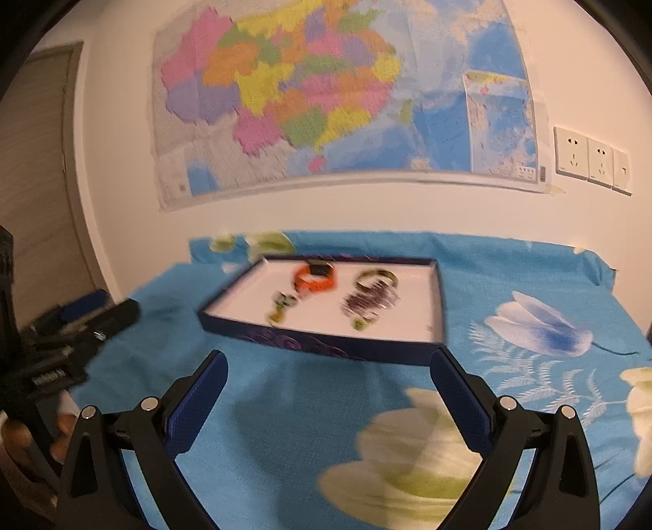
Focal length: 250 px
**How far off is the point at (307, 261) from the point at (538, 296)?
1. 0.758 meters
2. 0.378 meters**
2

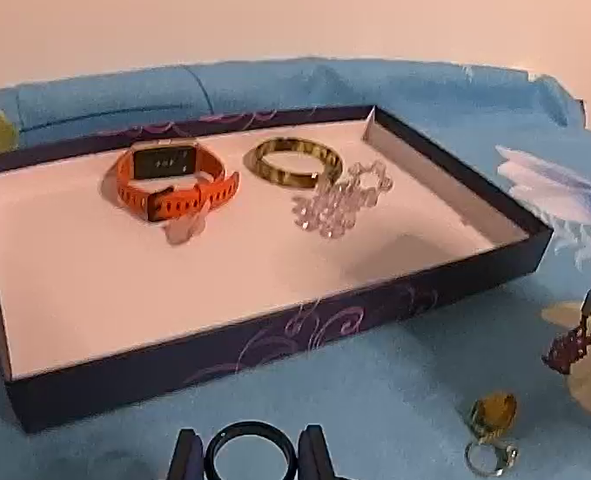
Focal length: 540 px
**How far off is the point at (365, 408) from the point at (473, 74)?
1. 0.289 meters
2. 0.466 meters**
2

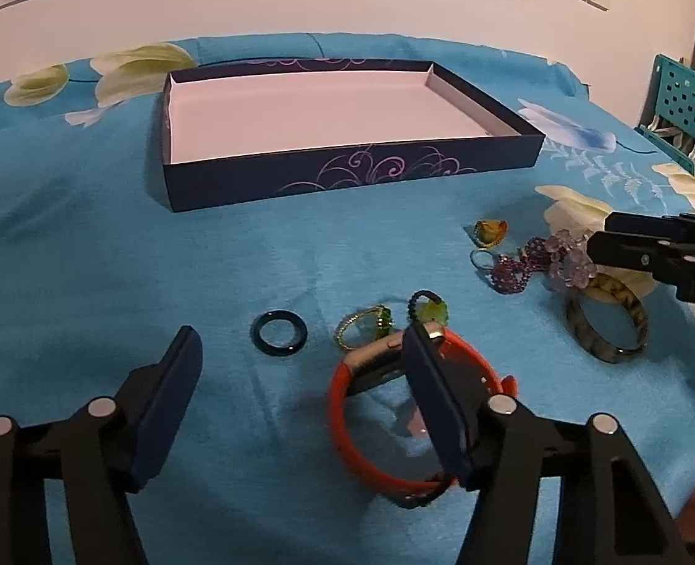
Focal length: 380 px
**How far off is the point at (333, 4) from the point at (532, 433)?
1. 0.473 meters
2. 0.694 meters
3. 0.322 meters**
1

